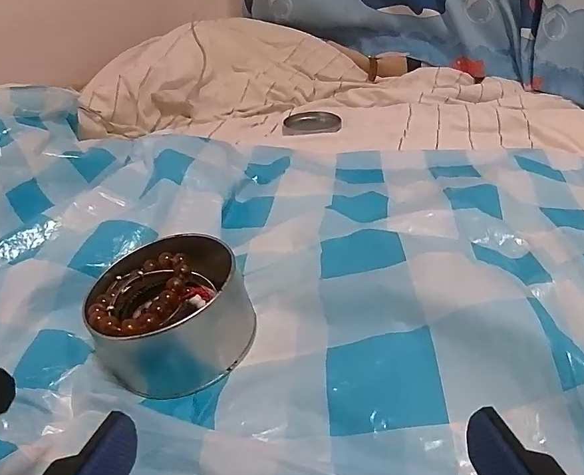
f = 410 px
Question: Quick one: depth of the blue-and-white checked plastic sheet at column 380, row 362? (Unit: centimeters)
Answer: 19.2 centimeters or so.

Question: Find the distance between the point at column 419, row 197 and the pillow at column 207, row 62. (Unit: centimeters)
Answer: Best guess: 66.7 centimeters.

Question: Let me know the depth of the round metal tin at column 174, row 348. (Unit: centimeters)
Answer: About 19.4 centimeters.

